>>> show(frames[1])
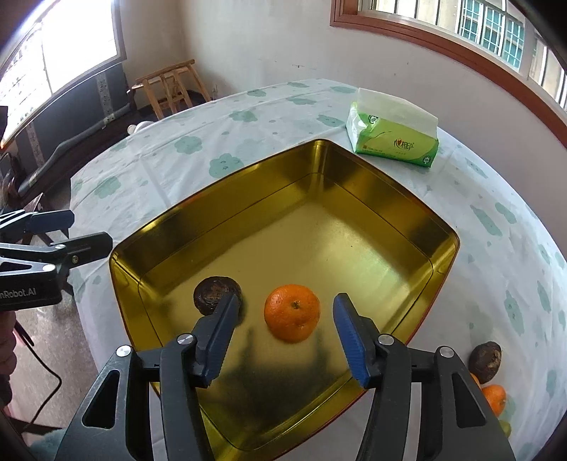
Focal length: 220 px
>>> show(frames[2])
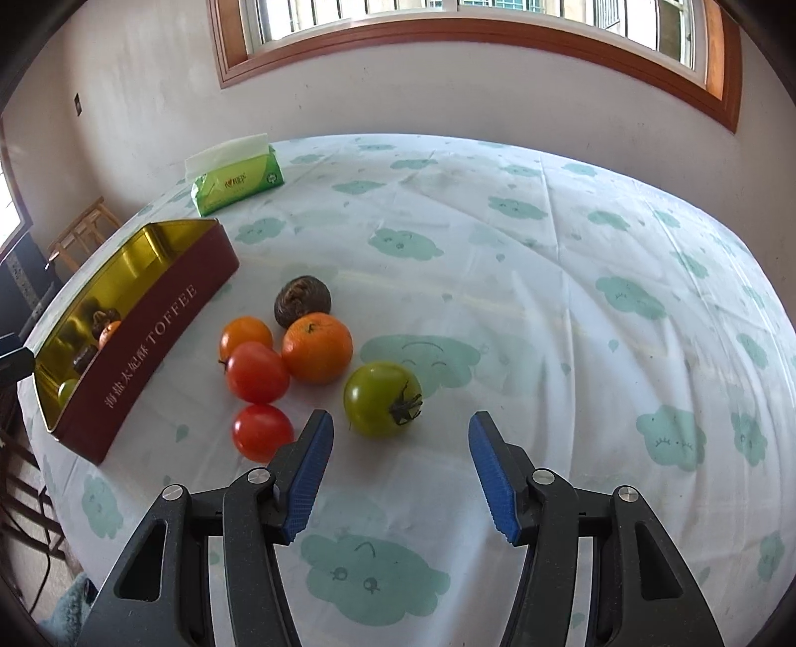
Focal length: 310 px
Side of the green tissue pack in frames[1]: right.
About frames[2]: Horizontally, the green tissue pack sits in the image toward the left.
